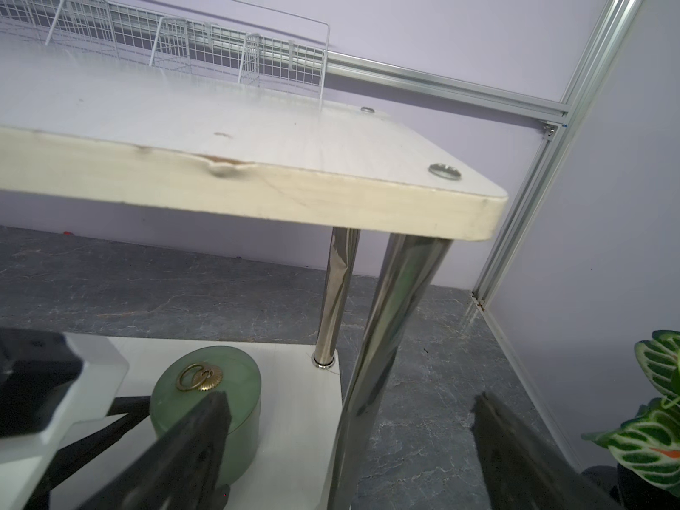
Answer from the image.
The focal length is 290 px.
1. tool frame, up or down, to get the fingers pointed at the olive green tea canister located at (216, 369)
down
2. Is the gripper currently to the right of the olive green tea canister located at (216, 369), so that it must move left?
Yes.
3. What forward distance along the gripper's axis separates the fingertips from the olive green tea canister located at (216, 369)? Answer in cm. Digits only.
10.5
